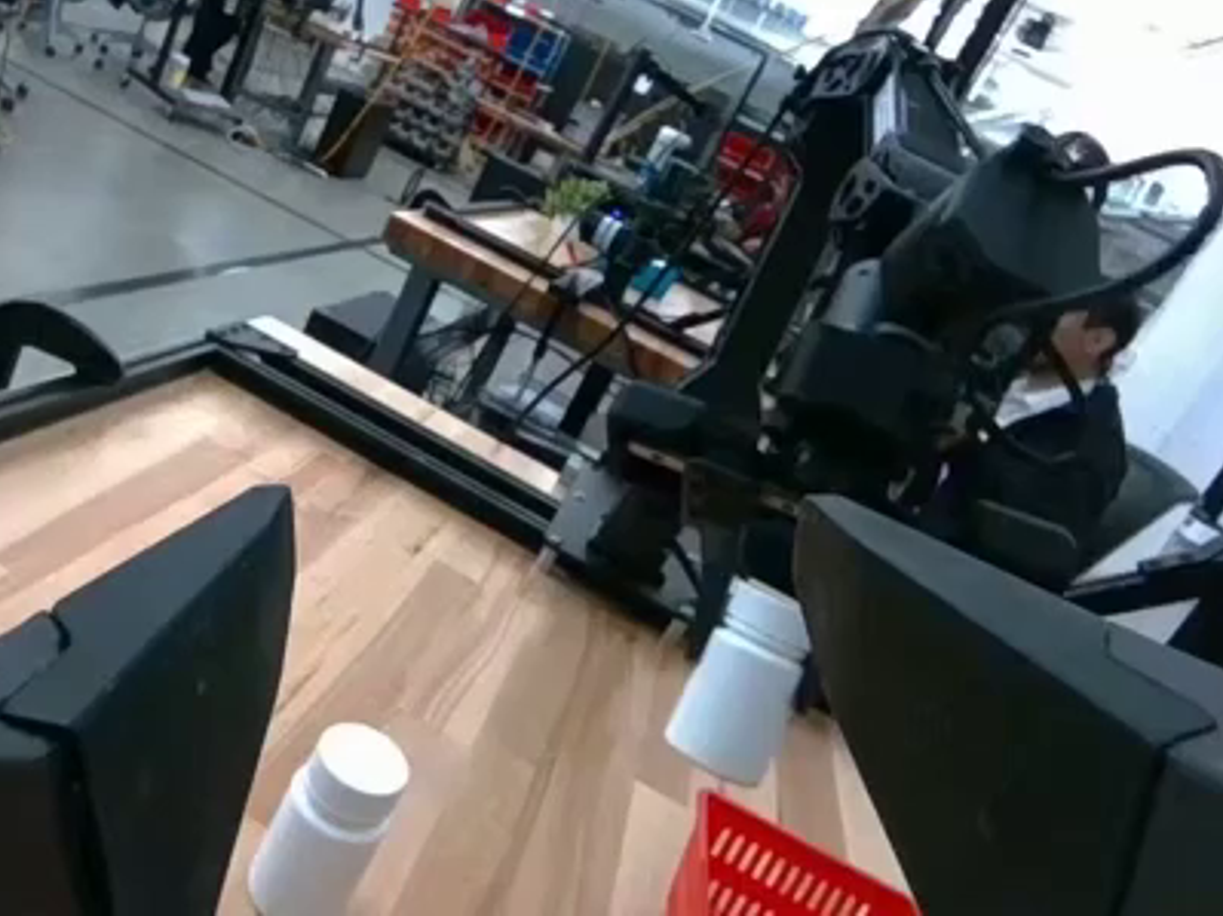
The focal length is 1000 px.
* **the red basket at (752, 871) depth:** 45 centimeters
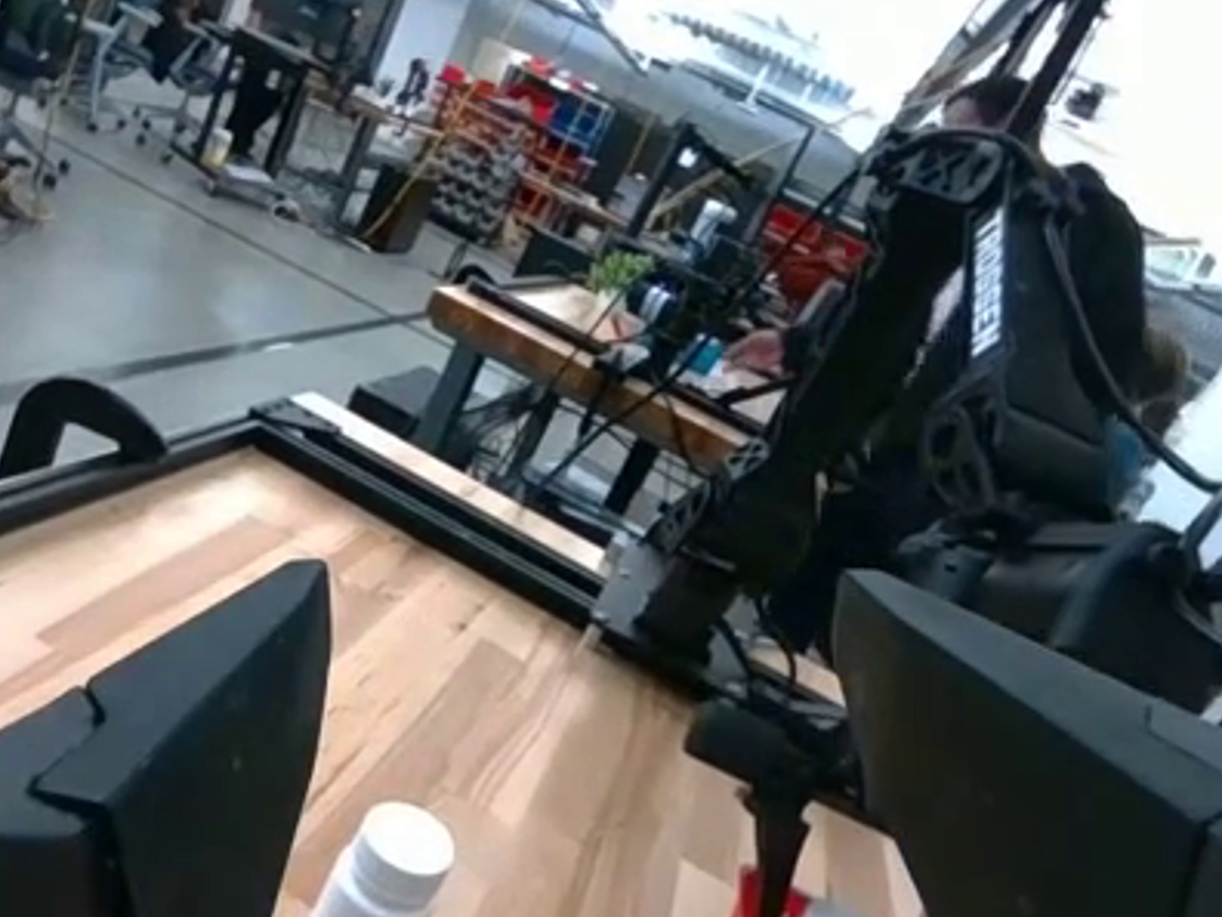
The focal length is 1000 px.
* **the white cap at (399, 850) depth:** 36 centimeters
